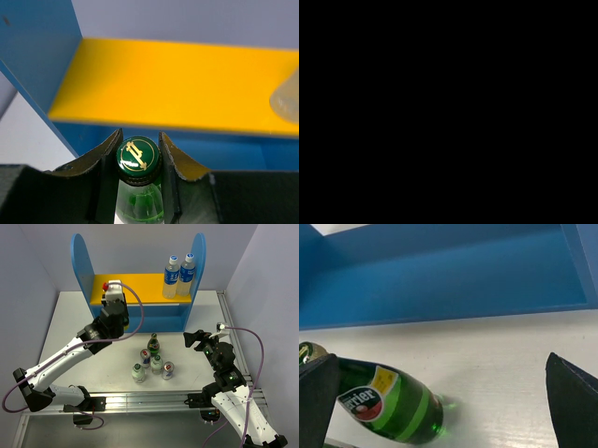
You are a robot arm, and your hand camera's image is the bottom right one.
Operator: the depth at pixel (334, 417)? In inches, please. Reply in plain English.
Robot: Pixel (334, 417) has a depth from the camera of 19.6in.
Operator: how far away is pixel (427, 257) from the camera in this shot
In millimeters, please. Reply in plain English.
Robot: The camera is separated from pixel (427, 257) by 534mm.
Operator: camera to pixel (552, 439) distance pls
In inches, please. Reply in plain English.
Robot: Pixel (552, 439) appears at a camera distance of 14.0in.
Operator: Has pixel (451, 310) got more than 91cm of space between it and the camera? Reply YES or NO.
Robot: NO
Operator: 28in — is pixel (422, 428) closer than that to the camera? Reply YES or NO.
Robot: YES
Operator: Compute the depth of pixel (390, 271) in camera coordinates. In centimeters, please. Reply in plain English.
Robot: From the lens, pixel (390, 271) is about 55.9cm away.
